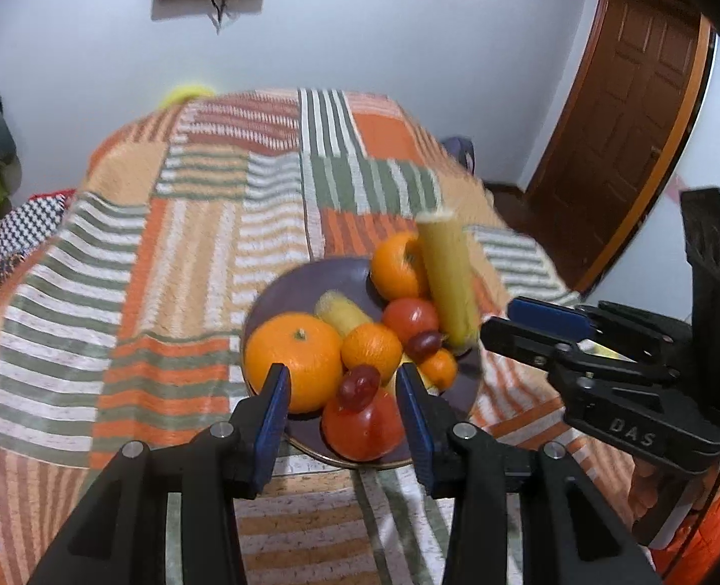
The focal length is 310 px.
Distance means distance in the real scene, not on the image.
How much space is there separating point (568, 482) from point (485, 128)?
1.915 metres

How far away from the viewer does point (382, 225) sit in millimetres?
378

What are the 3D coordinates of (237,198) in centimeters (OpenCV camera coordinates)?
(-14.8, -11.5, 34.4)

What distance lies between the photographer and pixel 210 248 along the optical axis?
284 mm

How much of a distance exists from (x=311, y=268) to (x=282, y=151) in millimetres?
245

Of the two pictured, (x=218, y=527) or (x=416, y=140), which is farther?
(x=416, y=140)

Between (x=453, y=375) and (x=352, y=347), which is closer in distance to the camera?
(x=352, y=347)

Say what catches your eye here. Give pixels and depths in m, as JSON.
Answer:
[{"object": "quilt", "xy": [152, 290], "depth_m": 0.239}, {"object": "plate", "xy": [289, 280], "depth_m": 0.263}, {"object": "big orange", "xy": [293, 353], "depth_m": 0.176}]

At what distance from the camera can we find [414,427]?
0.276 feet

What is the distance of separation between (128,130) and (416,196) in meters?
0.471

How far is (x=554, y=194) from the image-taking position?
173.5 centimetres

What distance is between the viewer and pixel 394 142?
50.2 centimetres

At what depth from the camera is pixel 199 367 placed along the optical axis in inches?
8.03

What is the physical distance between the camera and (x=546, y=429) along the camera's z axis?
218 millimetres

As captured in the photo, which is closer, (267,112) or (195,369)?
(195,369)

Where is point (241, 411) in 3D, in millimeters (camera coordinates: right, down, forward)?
(-39, 39, 91)

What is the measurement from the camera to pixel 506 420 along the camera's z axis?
218 millimetres

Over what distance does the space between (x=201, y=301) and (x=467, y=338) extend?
0.224 m
